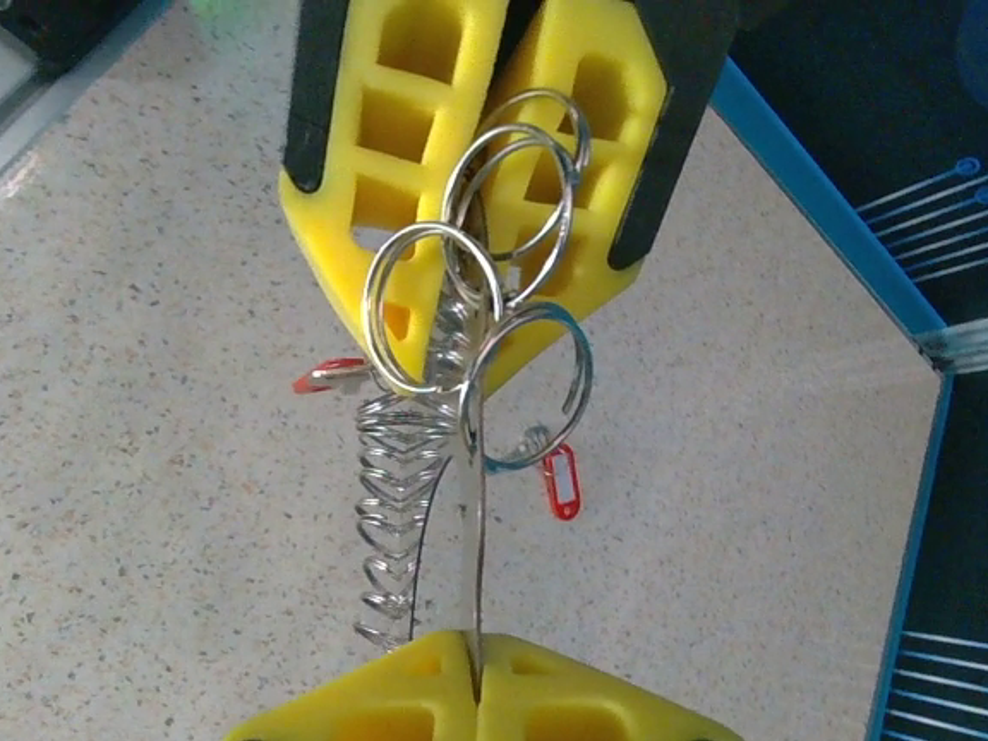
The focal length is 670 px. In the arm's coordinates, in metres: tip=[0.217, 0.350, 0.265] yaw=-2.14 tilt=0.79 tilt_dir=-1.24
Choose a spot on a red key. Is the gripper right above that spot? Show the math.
Red key: pixel (560, 482)
Going straight down, the gripper lands at: (182, 556)
Error right in the image ≈ 0.218 m
Error up in the image ≈ 0.035 m
Image right, in the arm's axes = (cos(yaw), sin(yaw)) = (cos(-2.14), sin(-2.14)) = (-0.539, -0.842)
Image up, in the arm's axes = (-sin(yaw), cos(yaw)) = (0.842, -0.539)
Move = error right × image right + error up × image up = 0.218 × (-0.539, -0.842) + 0.035 × (0.842, -0.539) = (-0.088, -0.202) m
Target = tip + move = (0.217, 0.350) + (-0.088, -0.202) = (0.129, 0.148) m
Distance to move = √((-0.088)² + (-0.202)²) = 0.220 m
Lined up (within 0.02 m)? 0.220 ≥ 0.02, so no
